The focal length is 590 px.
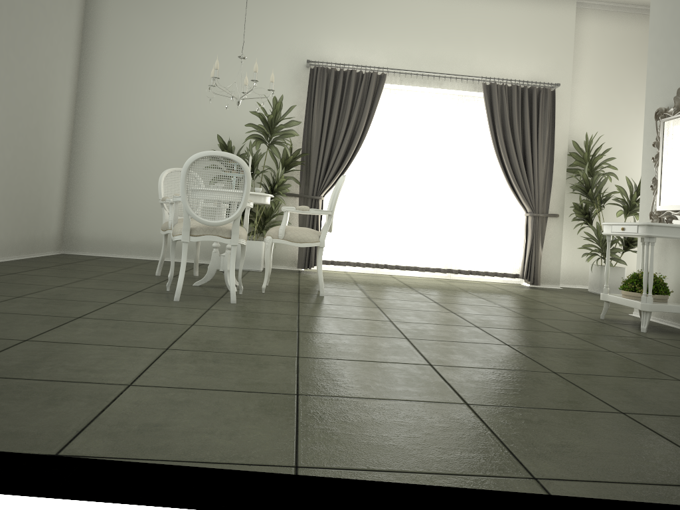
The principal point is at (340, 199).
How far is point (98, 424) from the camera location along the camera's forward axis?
5.42 feet

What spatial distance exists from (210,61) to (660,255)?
18.2 ft

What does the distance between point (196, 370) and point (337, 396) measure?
59 cm

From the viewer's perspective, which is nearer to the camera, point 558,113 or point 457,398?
point 457,398

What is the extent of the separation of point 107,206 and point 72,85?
1547mm

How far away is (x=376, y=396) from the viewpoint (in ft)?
7.00

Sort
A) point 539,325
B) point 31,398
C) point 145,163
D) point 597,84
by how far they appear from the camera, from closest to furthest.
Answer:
1. point 31,398
2. point 539,325
3. point 145,163
4. point 597,84

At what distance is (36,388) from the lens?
1935mm

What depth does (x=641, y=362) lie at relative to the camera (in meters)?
3.13

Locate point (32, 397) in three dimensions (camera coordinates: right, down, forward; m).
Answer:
(-0.96, 0.62, 1.84)

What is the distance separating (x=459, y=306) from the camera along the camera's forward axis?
196 inches

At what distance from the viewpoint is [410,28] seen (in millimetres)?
7725

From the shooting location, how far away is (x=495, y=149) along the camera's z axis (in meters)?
7.50

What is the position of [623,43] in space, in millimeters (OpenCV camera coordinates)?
(3983, -2190, 8226)

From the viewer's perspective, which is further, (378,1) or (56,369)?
(378,1)

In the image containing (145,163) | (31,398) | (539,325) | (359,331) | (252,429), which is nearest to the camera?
(252,429)

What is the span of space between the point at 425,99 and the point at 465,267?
224 cm

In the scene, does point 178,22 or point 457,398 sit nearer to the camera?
point 457,398

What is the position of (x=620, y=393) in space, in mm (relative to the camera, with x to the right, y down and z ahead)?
(1171, 810, 2448)

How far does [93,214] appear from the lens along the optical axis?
24.1 ft

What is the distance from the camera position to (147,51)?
7479mm

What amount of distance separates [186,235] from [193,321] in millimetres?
915

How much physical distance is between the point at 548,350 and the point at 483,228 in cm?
445
